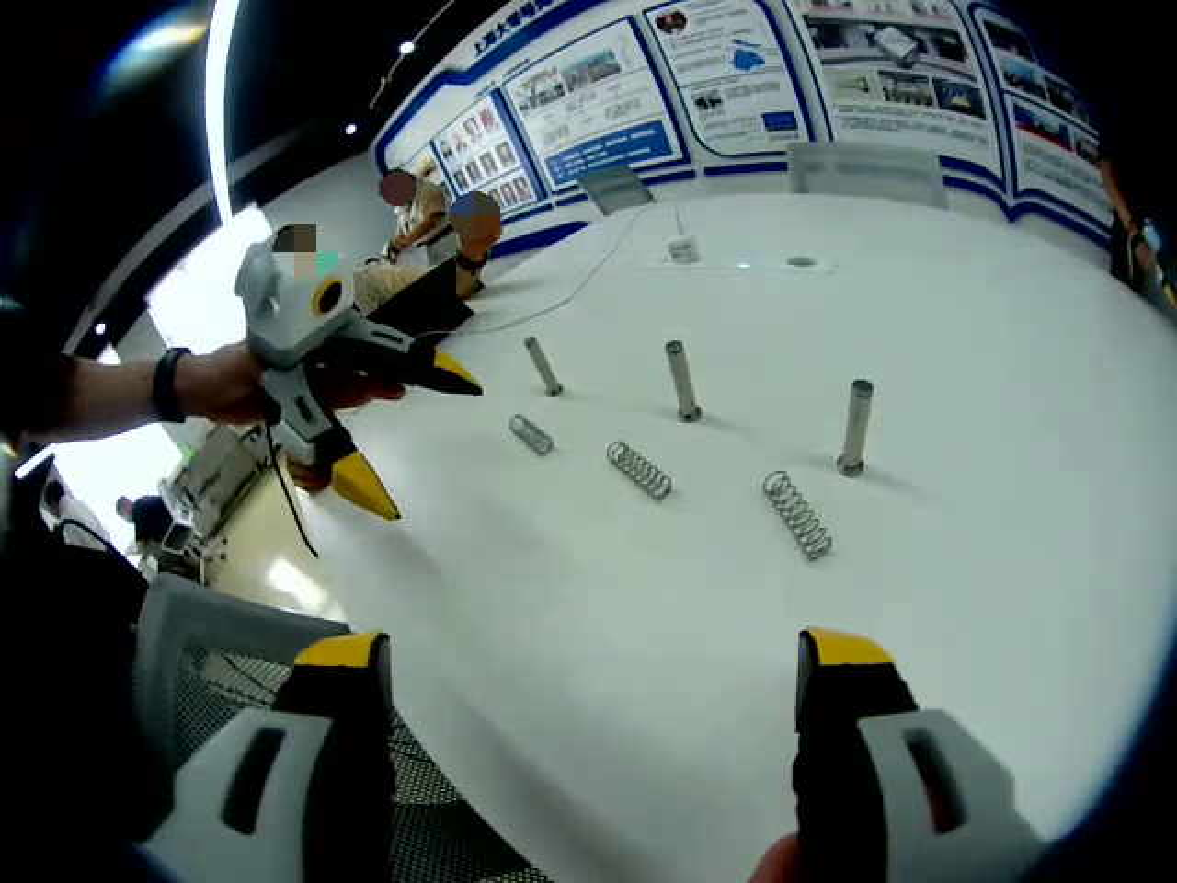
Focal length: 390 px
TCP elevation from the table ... 0.051 m
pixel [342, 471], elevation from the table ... 0.097 m
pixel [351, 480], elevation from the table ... 0.090 m
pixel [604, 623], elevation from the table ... 0.000 m
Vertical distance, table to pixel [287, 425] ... 0.135 m
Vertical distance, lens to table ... 0.176 m
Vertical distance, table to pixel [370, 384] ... 0.103 m
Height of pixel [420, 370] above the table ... 0.092 m
